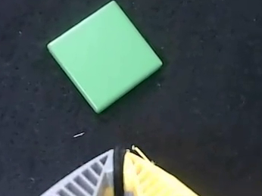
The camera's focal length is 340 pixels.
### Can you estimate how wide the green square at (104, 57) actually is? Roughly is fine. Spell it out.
Four centimetres.

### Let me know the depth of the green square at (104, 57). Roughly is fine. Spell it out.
Fourteen centimetres.

